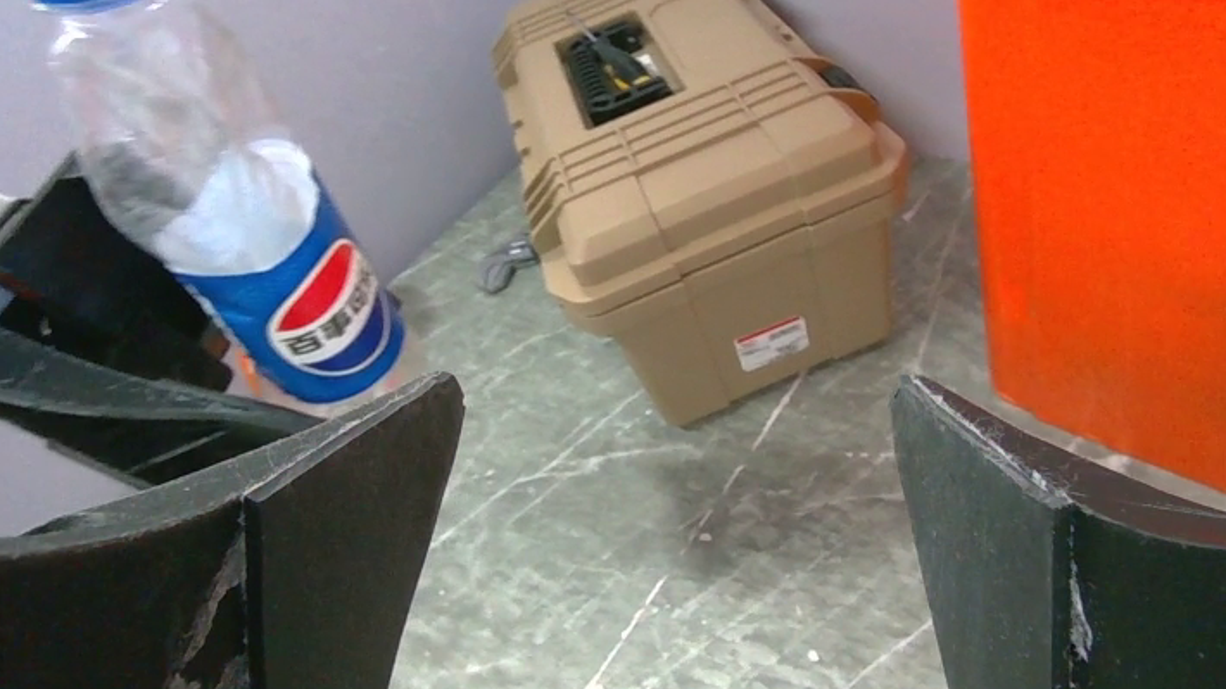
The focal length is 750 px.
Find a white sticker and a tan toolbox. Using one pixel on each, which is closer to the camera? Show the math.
White sticker: at (779, 342), depth: about 56.7 cm
Tan toolbox: at (714, 204), depth: about 46.1 cm
Depths: 46.1 < 56.7
Answer: tan toolbox
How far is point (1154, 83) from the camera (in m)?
0.302
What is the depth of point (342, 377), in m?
0.271
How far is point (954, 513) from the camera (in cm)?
11.4
